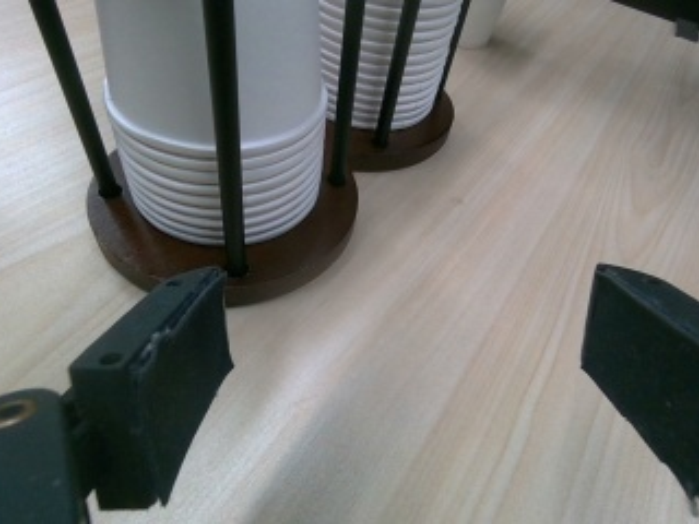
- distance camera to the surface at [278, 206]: 0.17 metres.
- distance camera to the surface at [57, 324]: 0.16 metres.
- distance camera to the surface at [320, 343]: 0.17 metres.
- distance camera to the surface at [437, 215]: 0.22 metres.
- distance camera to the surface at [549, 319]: 0.19 metres.
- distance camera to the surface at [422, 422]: 0.15 metres.
